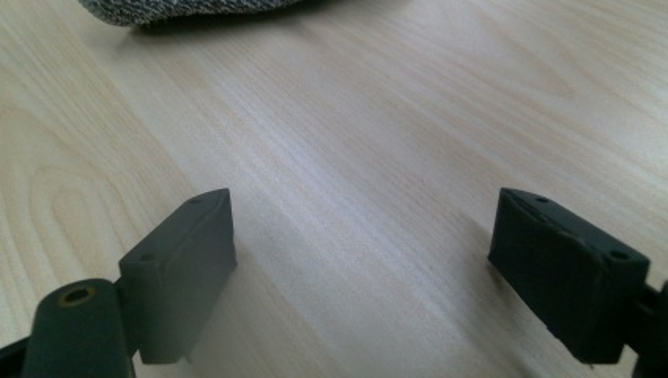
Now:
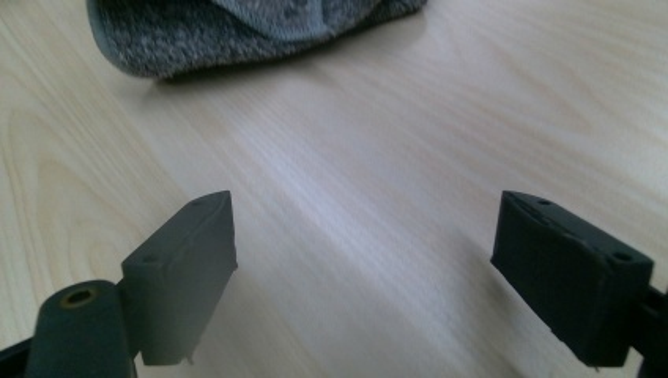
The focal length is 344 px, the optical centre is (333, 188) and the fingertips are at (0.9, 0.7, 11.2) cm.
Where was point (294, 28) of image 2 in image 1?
out of view
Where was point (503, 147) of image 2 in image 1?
[488, 108]
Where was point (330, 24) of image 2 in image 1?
out of view
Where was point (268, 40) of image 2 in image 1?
out of view
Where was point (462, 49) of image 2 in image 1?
[450, 14]
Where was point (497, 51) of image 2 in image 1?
[484, 17]
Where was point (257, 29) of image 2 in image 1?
out of view
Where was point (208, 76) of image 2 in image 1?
[188, 27]
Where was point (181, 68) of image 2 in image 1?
[159, 14]
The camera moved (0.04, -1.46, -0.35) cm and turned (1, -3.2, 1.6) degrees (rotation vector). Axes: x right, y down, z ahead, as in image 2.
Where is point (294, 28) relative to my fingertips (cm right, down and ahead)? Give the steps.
Match in image 1: out of view, so can't triangulate
Depth ≈ 15.4 cm
Right of the camera = (x - centre x) × depth / focal length = (294 - 333) × 15.4 / 344 = -1.7 cm
Down from the camera = (y - centre y) × depth / focal length = (28 - 188) × 15.4 / 344 = -7.2 cm
Offset = (right, down, depth) - fingertips = (-1.7, -7.2, 15.4) - (0.9, 0.7, 11.2) = (-2.6, -7.9, 4.2) cm
If I closed now, would that point be between the fingertips? no
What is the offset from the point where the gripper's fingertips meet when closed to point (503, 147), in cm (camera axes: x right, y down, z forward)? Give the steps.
Match in image 1: (488, 108)
Lens distortion: small
Without the rotation = (488, 108) rotated by (-1, 3.2, -1.6) degrees = (509, 108)
Disparity in y = 108 - 147 = -39 px
Pixels from centre = 108 - 188 = -80 px
Depth = (focal length × move down - pixels from centre × move ahead) / disparity = (344 × (-1.46) - (-80) × (-0.35)) / (-39) = (-502.24 - 28) / (-39) = -530.24 / (-39) = 13.6 cm
Right of the camera = (x - centre x) × depth / focal length = (503 - 333) × 13.6 / 344 = 6.7 cm
Down from the camera = (y - centre y) × depth / focal length = (147 - 188) × 13.6 / 344 = -1.6 cm
Offset = (right, down, depth) - fingertips = (6.7, -1.6, 13.6) - (0.9, 0.7, 11.2) = (5.8, -2.3, 2.4) cm
If I closed now, would that point be between the fingertips? no
